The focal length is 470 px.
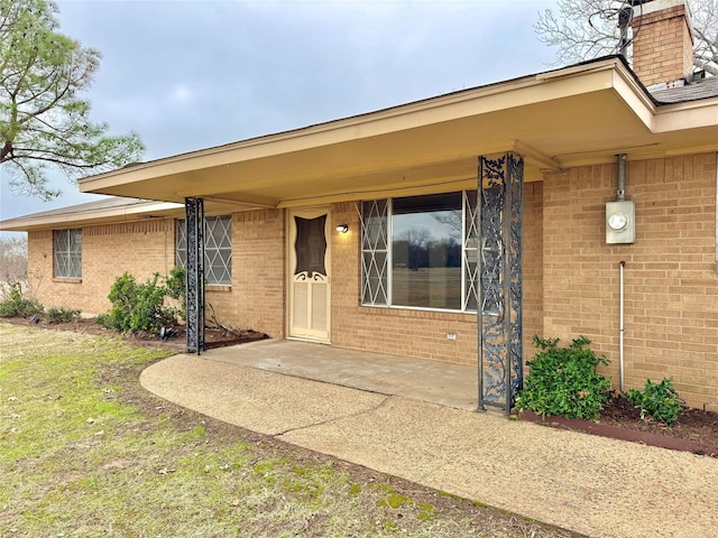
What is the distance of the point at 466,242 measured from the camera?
621 centimetres

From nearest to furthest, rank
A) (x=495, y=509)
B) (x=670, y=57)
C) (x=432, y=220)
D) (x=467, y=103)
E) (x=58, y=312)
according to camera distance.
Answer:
1. (x=495, y=509)
2. (x=467, y=103)
3. (x=670, y=57)
4. (x=432, y=220)
5. (x=58, y=312)

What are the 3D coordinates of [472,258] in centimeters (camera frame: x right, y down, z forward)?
(150, -14, 616)

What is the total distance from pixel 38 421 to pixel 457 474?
3677mm

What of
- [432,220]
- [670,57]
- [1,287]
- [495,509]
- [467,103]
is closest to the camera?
[495,509]

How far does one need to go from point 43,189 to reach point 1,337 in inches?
280

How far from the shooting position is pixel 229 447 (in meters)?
3.59

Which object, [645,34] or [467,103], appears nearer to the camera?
[467,103]

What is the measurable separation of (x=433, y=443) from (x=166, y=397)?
2.92 meters

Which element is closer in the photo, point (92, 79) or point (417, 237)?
point (417, 237)

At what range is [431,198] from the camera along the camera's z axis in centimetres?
658

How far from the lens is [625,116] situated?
3389 mm

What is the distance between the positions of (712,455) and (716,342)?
1.17 metres

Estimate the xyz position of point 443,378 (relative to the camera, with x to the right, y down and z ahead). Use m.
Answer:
(1.02, 1.32, 5.62)

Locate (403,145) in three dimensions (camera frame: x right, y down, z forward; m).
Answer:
(0.41, -1.14, 4.30)

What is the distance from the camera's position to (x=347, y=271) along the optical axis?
7.48 m

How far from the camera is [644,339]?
4.38 meters

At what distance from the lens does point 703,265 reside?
4.13 metres

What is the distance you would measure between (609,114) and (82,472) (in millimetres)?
4465

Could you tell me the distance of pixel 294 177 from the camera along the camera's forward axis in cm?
595

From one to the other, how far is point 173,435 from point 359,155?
3.08m

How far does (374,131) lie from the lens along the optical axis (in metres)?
3.92

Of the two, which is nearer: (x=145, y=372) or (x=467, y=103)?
(x=467, y=103)
